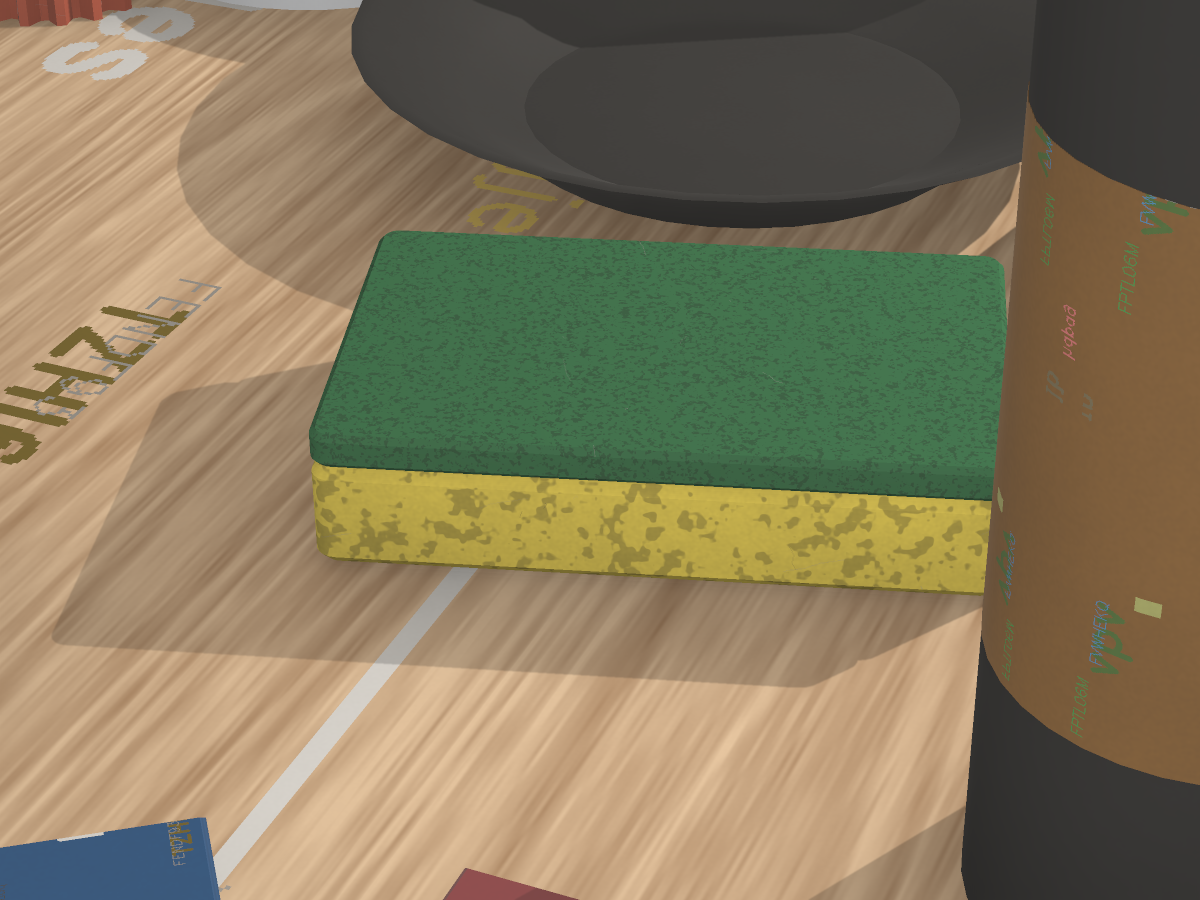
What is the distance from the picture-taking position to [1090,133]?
0.954 feet

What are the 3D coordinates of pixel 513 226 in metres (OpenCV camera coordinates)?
(-0.017, -0.044, 0.532)

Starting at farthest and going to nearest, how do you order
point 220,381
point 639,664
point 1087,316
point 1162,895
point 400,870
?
point 220,381
point 639,664
point 400,870
point 1162,895
point 1087,316

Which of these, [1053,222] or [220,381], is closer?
[1053,222]

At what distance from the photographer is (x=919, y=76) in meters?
0.582

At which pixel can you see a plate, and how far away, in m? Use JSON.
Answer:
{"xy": [713, 97], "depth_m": 0.574}

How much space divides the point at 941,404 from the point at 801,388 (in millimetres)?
22

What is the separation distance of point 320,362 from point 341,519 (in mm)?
67

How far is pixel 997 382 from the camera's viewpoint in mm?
431

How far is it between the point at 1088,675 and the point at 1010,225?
22.3 centimetres

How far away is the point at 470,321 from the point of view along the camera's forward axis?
17.68 inches

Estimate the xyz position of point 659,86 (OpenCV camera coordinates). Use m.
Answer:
(0.013, -0.078, 0.578)

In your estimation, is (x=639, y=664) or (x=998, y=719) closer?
(x=998, y=719)

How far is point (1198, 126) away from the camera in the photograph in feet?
0.916

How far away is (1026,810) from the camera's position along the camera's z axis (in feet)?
1.114

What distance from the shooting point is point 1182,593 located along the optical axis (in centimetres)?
30.8

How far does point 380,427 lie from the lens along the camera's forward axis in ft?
1.379

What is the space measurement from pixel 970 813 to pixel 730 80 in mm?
258
